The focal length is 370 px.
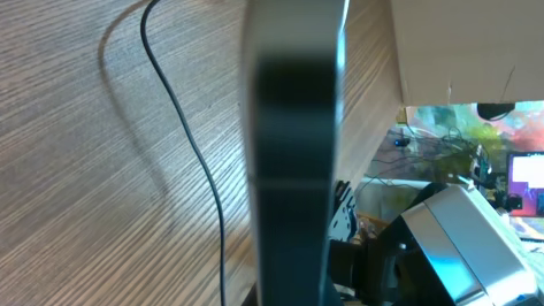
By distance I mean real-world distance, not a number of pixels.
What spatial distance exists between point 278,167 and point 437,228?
3.87 inches

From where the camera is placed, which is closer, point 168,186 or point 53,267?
point 53,267

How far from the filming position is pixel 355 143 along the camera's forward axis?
0.693m

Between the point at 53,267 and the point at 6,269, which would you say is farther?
the point at 53,267

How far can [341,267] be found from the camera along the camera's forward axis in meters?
0.504

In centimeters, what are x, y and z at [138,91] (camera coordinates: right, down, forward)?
(-11.1, -5.1, 31.8)

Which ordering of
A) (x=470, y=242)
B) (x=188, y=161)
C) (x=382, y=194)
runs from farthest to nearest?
(x=382, y=194) > (x=188, y=161) > (x=470, y=242)

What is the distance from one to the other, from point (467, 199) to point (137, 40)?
28.3 cm

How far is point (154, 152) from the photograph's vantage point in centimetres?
33.5

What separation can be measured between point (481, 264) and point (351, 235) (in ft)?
1.705

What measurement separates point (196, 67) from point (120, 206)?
5.82 inches

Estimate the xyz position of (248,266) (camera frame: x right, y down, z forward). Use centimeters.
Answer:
(-2.8, 13.8, 45.4)

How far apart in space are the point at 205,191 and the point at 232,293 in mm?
134

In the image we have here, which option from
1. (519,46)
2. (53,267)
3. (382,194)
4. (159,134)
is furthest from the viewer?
(382,194)

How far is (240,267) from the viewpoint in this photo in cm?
44.2

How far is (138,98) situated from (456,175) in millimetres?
2368

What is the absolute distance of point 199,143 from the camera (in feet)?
1.240

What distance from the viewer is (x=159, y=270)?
34.6 centimetres

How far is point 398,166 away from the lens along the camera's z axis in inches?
100.45

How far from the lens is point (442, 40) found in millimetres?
790

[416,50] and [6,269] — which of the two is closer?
[6,269]

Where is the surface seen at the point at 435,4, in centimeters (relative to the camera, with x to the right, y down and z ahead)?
(33.9, -30.9, 75.6)

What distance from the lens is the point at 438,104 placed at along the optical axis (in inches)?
34.39
